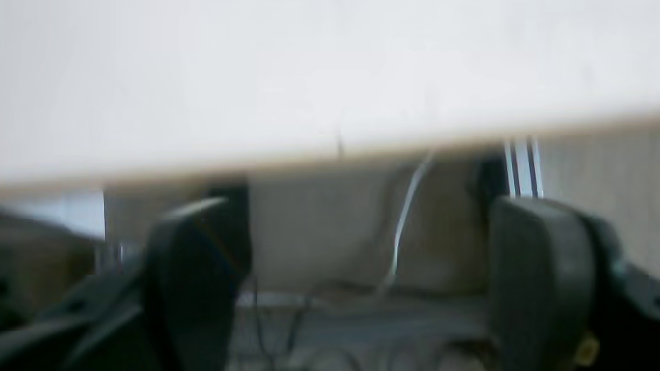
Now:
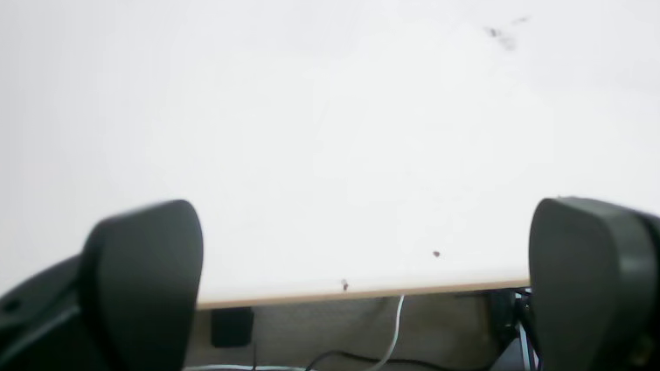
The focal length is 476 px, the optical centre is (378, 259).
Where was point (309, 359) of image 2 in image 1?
[311, 286]
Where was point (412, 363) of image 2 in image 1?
[410, 294]
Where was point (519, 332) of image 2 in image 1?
hidden
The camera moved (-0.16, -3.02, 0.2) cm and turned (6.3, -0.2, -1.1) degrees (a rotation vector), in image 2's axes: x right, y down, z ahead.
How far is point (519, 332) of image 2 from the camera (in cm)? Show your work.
Match in image 1: hidden, so can't triangulate
Estimated depth ≈ 89.4 cm
